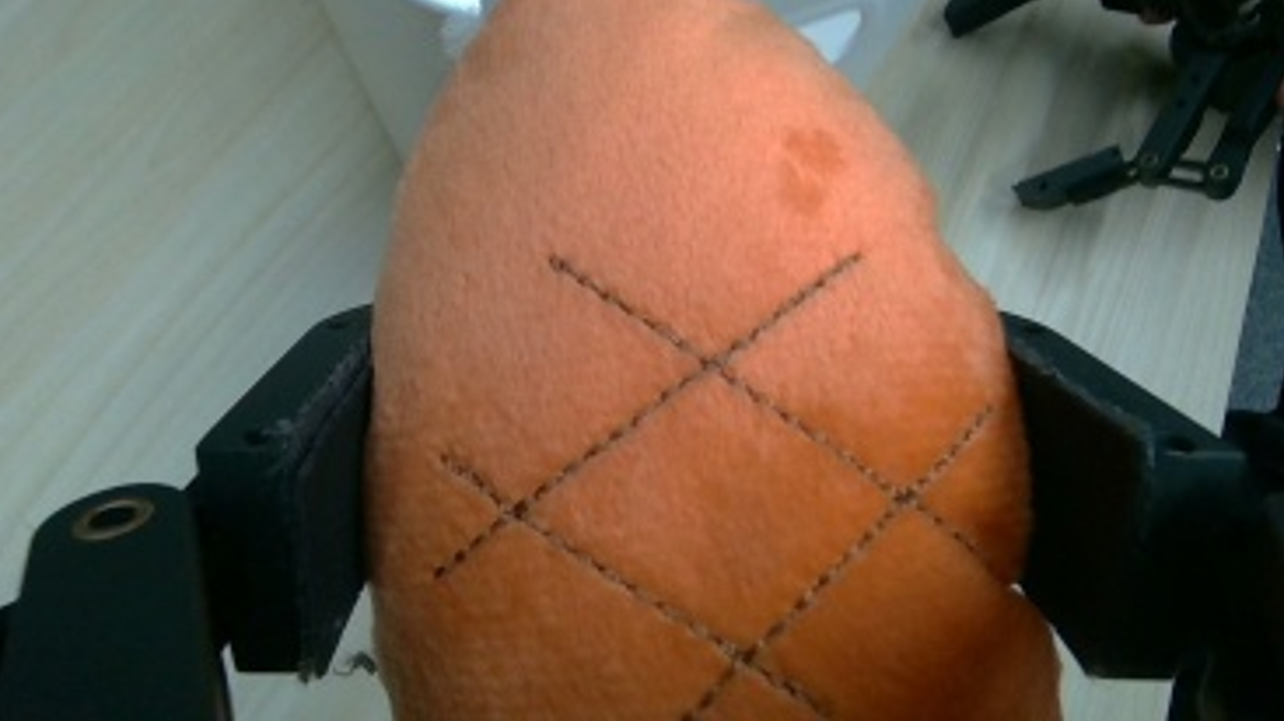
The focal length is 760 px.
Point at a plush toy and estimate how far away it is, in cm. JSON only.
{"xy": [701, 453], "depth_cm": 6.7}
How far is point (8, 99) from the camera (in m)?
0.301
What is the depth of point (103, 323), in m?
0.272
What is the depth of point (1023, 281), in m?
0.318
